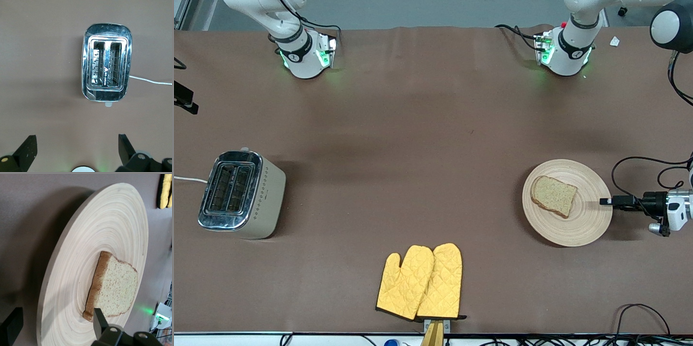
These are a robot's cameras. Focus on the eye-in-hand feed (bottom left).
The plate at <114, 229>, left of the hand or right of it? Return JSON.
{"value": "right"}
The bread at <115, 288>, left of the hand or right of it? Return JSON.
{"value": "right"}
Report the distance the plate at <114, 229> lies ahead of the fingertips along the gripper's heading. [cm] Round it. Return JSON.
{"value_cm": 9}
How much more must the gripper move forward for its fingers to be level with the bread at <115, 288> (cm)? Round it. Return JSON.
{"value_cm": 10}
The plate at <114, 229>: does the gripper go up or down in its camera picture to point straight at it? Return JSON.
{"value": "up"}
